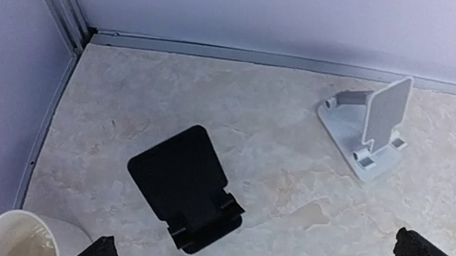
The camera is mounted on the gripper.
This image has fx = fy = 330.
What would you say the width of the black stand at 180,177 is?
It measures about 6.7 cm.
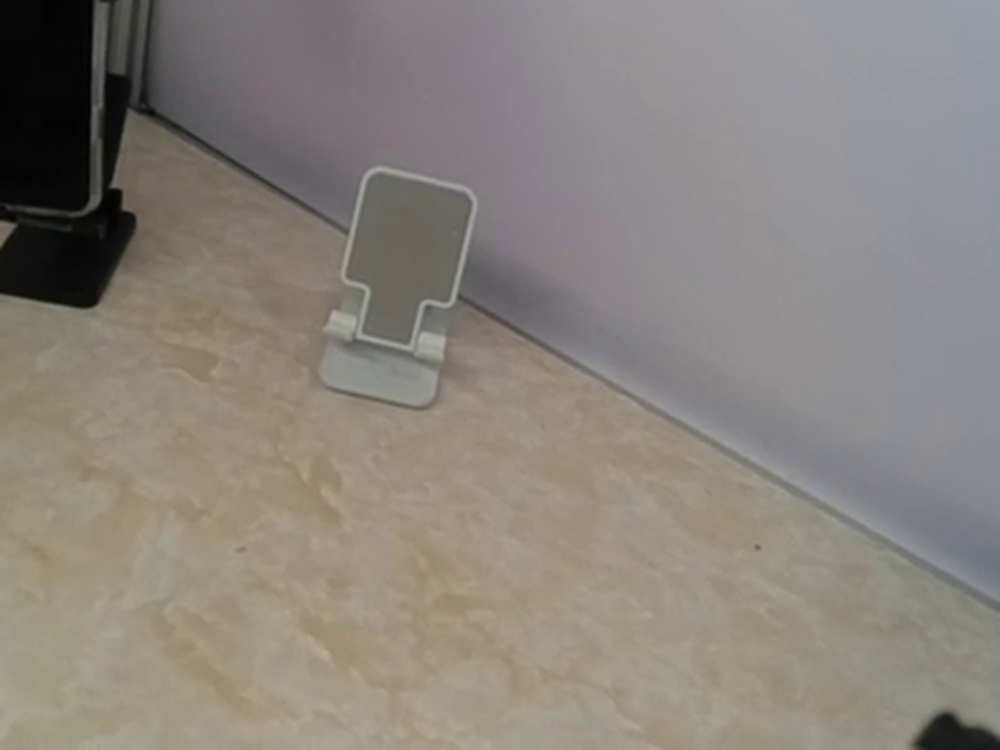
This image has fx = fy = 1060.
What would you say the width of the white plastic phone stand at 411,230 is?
It measures about 6.4 cm.
